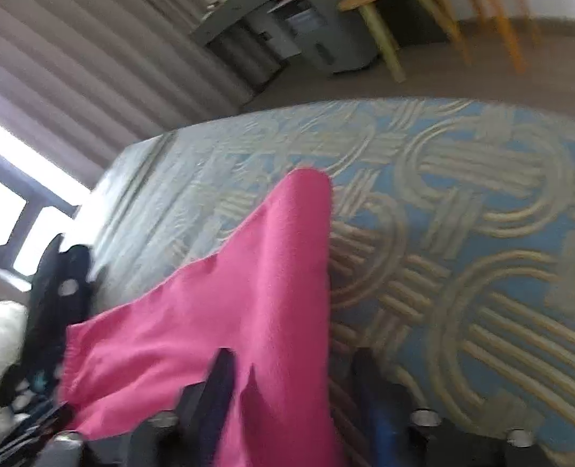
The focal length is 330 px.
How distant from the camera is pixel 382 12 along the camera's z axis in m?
1.353

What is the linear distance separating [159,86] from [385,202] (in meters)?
2.338

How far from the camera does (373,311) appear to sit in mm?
142

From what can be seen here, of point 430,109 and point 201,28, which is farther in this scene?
point 201,28

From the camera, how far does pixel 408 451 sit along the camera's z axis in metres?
0.061

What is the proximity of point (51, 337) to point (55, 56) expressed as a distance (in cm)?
214.6

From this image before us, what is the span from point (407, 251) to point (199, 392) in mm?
111

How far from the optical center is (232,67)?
2.302m

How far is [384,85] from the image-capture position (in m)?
1.399

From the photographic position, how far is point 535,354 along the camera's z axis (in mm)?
87

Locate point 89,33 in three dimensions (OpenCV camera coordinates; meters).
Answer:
(-1.326, -1.401, 1.621)

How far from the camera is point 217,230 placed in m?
0.281

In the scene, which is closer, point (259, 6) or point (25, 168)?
point (259, 6)

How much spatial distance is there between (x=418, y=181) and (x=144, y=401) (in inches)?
8.04

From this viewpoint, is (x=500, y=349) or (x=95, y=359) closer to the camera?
(x=500, y=349)

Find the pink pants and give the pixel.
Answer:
[251, 324]

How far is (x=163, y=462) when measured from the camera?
0.058 meters

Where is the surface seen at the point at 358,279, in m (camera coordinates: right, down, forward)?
(0.035, 0.022, 0.158)
